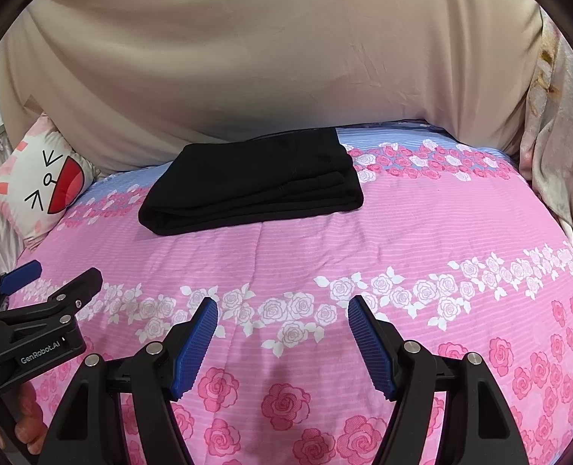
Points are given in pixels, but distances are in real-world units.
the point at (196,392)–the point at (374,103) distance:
0.503 metres
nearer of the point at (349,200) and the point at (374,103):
the point at (349,200)
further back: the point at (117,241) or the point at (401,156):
the point at (401,156)
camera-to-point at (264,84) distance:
0.337 metres
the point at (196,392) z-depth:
0.145 metres
